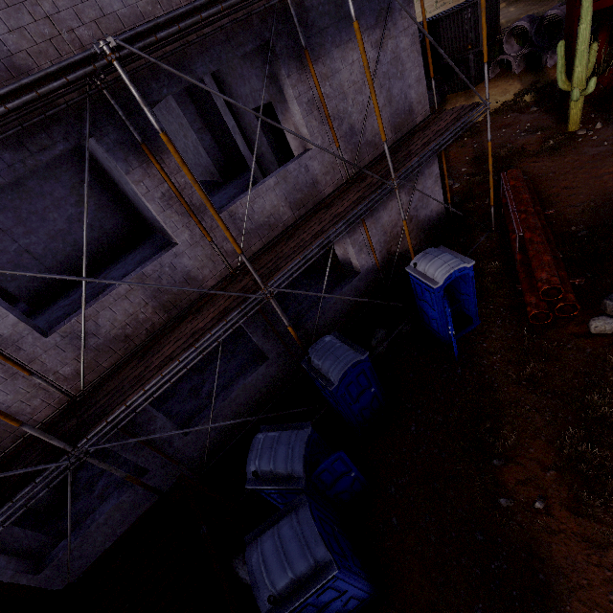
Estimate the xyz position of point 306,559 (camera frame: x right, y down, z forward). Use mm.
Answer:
(7, 3516, 4254)

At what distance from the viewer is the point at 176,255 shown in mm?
6438

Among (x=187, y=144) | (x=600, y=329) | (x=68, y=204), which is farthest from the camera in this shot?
(x=187, y=144)

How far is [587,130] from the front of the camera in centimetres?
1298

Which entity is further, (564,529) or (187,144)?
(187,144)

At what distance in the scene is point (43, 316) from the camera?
1041cm

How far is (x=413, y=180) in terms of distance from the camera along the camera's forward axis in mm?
10016

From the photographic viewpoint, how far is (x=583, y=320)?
7.45 m

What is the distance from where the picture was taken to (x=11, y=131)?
4.38m

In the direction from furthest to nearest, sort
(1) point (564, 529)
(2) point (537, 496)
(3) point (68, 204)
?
(3) point (68, 204) → (2) point (537, 496) → (1) point (564, 529)

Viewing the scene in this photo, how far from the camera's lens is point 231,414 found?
28.1 feet

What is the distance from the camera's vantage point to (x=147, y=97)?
5.35 m

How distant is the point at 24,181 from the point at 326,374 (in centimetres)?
1218

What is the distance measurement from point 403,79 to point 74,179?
38.1ft

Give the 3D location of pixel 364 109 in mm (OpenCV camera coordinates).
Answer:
(1524, -5178, 8062)

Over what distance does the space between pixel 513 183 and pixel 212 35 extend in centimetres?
1052

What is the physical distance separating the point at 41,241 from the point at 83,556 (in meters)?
10.2

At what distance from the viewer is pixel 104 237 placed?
482 inches

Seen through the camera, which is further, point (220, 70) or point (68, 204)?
point (68, 204)

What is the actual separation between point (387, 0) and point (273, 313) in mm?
8241

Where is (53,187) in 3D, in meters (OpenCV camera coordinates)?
(-9.02, -4.25, 10.91)

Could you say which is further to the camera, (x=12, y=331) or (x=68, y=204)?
(x=68, y=204)

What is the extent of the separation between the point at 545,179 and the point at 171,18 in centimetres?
1365
